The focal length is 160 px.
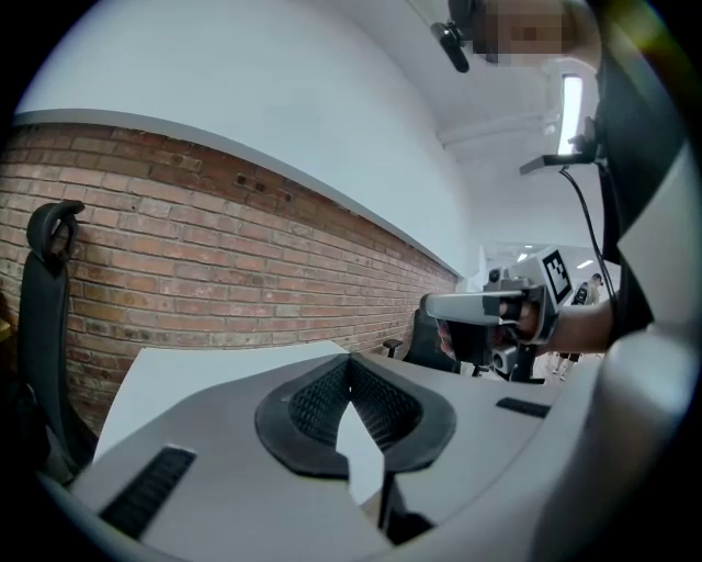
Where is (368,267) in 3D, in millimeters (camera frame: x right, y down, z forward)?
(104, -69, 994)

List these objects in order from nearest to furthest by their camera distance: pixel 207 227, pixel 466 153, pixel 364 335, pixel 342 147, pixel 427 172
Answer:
pixel 207 227 → pixel 342 147 → pixel 364 335 → pixel 427 172 → pixel 466 153

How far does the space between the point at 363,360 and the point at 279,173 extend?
2.236 feet

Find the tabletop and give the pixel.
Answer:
(187, 374)

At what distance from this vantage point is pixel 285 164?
1.518ft

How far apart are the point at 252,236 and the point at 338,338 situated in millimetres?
665

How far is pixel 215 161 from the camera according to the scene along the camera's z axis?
40.7 centimetres

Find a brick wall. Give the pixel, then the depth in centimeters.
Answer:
(219, 263), 48.2 centimeters

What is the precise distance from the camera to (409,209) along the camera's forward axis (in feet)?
3.35

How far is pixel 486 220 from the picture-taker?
2.68 m

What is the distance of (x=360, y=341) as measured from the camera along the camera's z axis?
3.372ft

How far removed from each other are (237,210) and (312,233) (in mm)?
319

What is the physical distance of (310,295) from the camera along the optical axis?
74.7 cm

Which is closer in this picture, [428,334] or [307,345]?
[307,345]

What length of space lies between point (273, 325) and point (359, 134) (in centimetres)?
96.1

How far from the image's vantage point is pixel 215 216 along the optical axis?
0.45 meters

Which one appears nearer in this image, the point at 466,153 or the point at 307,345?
the point at 307,345

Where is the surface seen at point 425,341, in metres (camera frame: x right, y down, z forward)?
(0.609, 0.520, 1.245)

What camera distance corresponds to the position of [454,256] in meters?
1.92
